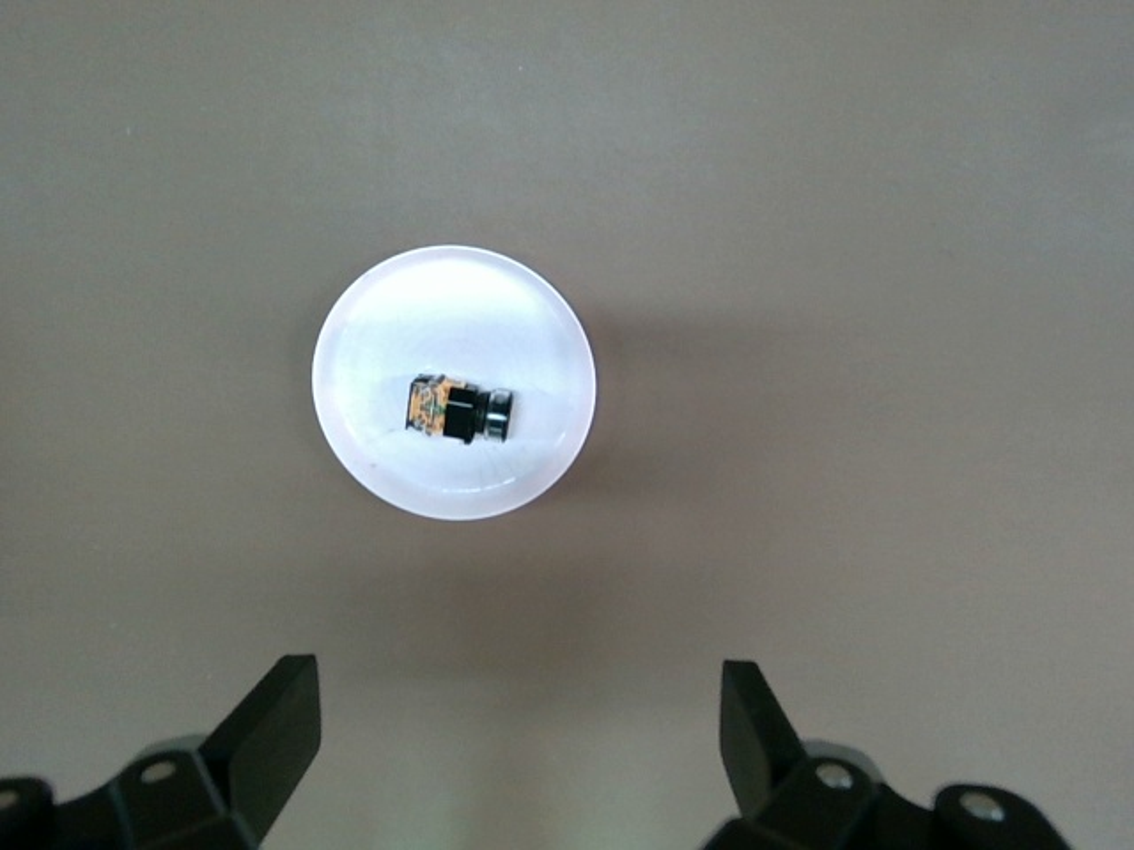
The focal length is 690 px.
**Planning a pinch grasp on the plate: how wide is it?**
Roughly 18.5 centimeters.

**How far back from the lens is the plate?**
Roughly 45.3 centimeters.

